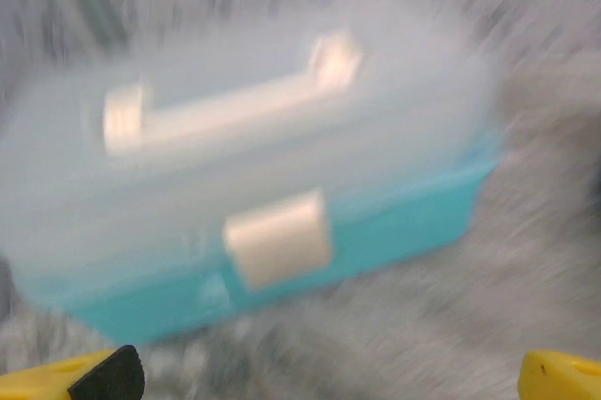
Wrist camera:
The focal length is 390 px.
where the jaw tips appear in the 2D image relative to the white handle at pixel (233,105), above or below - below
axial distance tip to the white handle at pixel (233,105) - 120 mm
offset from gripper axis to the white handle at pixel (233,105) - 44 mm left; 45 mm up
